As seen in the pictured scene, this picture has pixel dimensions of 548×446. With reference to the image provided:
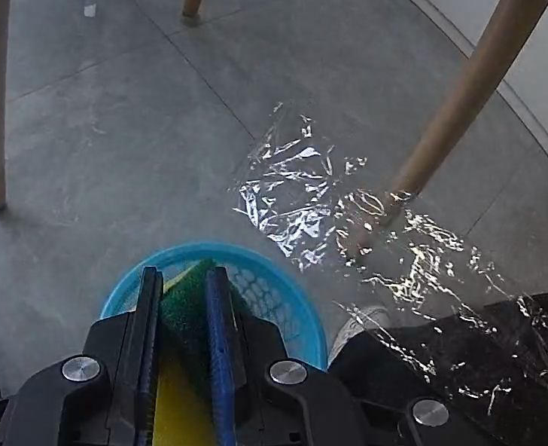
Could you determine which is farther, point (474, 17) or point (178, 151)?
point (474, 17)

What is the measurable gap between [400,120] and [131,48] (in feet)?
2.03

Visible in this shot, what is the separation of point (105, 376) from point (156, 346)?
0.058 ft

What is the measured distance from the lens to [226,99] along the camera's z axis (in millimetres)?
890

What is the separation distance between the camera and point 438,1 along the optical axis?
3.982ft

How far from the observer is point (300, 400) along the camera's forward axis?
3.00 inches

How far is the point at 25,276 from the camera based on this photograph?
631 millimetres

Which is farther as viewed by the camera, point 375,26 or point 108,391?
point 375,26

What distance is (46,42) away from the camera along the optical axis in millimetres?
811

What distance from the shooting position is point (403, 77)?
1.10 meters

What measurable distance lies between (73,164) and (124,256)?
0.617ft

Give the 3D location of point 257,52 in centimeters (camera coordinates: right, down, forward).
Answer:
(-2.8, -37.4, 97.4)

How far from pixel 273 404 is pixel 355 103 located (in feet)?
3.23

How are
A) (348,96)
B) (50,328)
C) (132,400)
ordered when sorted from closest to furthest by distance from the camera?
(132,400) → (50,328) → (348,96)

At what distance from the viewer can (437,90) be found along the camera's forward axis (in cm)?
112.9

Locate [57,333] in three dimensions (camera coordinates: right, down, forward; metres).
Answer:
(-0.310, 0.170, 0.616)

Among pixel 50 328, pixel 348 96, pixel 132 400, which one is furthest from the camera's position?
pixel 348 96

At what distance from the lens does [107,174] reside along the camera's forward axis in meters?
0.74

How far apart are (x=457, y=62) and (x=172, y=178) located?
0.93m

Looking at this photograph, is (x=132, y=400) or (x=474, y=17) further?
(x=474, y=17)

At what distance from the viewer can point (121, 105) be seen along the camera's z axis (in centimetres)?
80.7

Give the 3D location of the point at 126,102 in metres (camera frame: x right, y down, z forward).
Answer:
(-0.274, -0.226, 0.814)

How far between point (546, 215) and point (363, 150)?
0.58 metres
